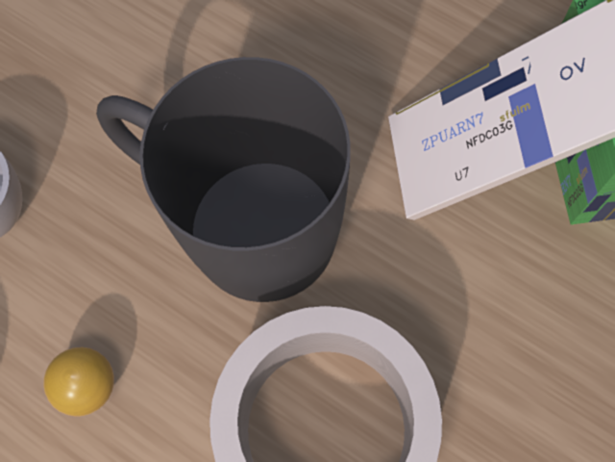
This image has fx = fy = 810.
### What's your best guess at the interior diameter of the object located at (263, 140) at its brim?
8 centimetres

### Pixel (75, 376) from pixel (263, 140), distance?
15 centimetres

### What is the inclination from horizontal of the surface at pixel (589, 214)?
90°

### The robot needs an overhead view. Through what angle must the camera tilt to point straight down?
19°

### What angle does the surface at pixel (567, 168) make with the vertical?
0°

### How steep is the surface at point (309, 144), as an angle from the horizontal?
87°

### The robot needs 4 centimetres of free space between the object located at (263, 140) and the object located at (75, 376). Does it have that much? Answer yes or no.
Yes

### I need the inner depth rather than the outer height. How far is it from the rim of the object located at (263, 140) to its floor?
10 centimetres

